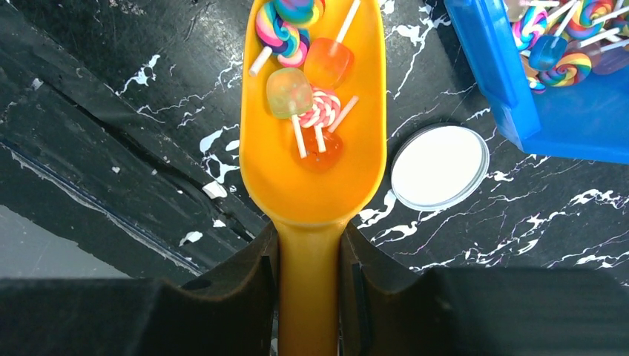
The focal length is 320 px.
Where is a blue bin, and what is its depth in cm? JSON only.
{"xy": [567, 122], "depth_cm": 20.5}
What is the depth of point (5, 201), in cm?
26.5
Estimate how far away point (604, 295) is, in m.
0.032
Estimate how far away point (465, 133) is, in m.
0.268
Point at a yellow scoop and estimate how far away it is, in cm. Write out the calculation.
Position in the image: (311, 202)
Edge pixels: (242, 178), (380, 178)
Apparent size = 380 - 242 = 138 px
Real size: about 5.3 cm
Depth = focal length * real size / apparent size = 320 * 5.3 / 138 = 12.3 cm
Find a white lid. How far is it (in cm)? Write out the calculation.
Position in the image: (442, 159)
Edge pixels: (403, 203), (474, 132)
Apparent size = sqrt((474 - 403)^2 + (203 - 132)^2) = 100 px
Real size: about 8.5 cm
Depth = focal length * real size / apparent size = 320 * 8.5 / 100 = 27.2 cm
